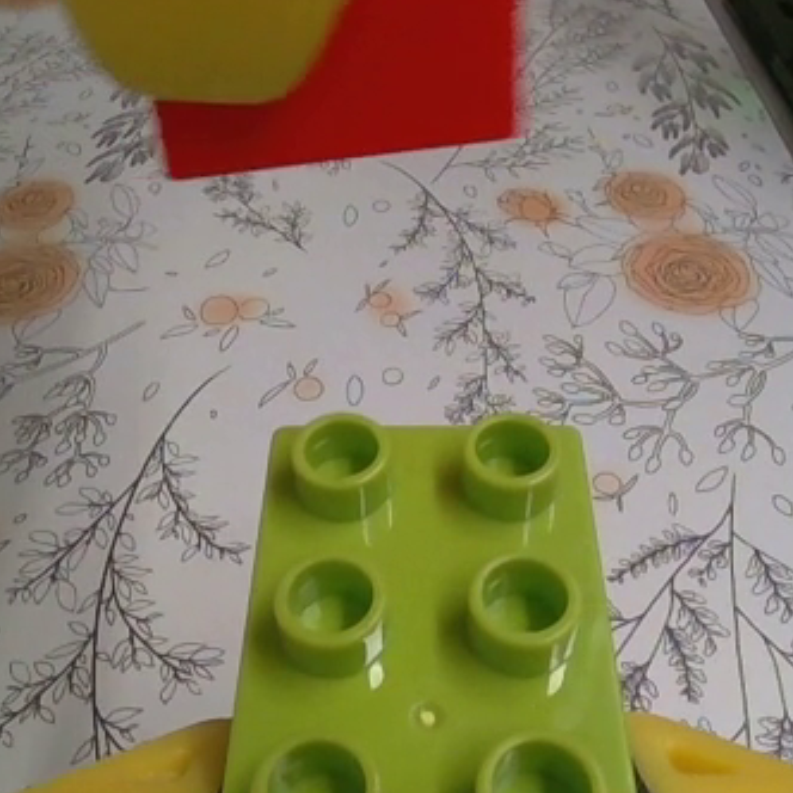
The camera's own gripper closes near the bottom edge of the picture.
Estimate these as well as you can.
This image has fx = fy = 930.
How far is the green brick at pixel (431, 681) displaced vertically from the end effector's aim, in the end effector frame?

21 millimeters up.

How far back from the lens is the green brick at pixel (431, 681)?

75 millimeters.

